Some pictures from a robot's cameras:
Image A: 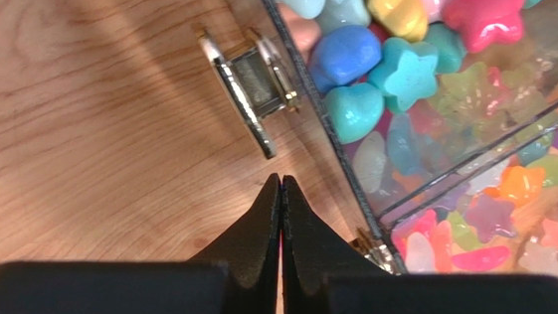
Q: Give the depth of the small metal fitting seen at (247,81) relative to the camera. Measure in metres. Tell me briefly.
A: Roughly 0.108 m.
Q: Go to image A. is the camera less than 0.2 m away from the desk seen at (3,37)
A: Yes
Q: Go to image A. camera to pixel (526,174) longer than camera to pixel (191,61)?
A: Yes
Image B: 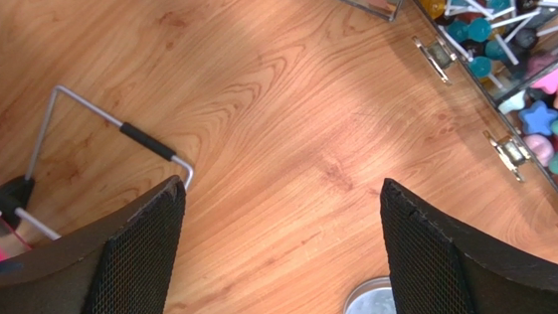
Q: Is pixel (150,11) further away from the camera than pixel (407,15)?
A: Yes
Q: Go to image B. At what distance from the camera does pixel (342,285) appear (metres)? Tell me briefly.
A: Depth: 0.377 m.
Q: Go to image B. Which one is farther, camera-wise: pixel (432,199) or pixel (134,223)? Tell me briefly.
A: Pixel (432,199) sits farther back.
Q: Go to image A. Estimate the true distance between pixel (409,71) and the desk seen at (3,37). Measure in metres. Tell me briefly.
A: They're about 0.121 m apart.
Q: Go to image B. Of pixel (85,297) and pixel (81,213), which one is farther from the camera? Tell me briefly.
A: I'd go with pixel (81,213).
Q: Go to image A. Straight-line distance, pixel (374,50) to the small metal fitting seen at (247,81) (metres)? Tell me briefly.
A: About 0.041 m, straight-line.
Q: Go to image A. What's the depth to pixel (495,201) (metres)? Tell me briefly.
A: Roughly 0.179 m.
